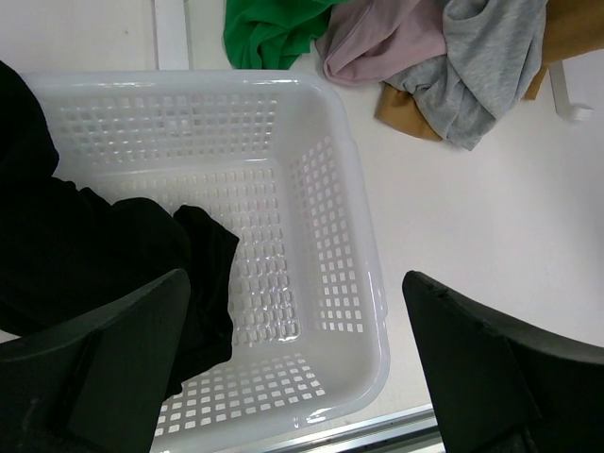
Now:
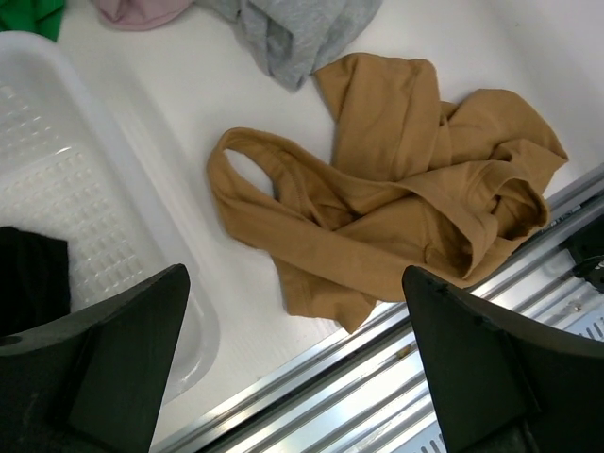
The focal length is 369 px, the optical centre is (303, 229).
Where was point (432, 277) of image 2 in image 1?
on the gripper
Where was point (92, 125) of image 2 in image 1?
[343, 164]
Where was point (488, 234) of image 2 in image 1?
hidden
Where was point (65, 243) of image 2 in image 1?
[237, 239]
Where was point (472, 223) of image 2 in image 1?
hidden
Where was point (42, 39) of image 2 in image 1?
[328, 86]
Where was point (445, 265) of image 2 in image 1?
hidden
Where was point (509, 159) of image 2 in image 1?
out of view
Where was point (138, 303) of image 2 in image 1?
on the gripper
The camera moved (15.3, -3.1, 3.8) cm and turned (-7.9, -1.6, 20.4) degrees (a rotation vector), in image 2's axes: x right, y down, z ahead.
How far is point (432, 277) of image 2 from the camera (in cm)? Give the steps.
In image 1: it moves with the camera, so can't triangulate
Depth by eye: about 13.1 cm
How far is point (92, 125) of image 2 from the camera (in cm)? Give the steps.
In image 1: (343, 164)
Lens distortion: small
With the camera's turn undone = (343, 164) rotated by (7.9, 1.6, -20.4) degrees = (320, 98)
Parallax in x = 320 - 92 = 228 px
Pixels from centre = 320 - 303 = 17 px
Depth = (focal length * move right - pixels from centre * move ahead) / parallax = (369 * 15.3 - 17 * 3.8) / 228 = (5645.7 - 64.6) / 228 = 5581.1 / 228 = 24.5 cm
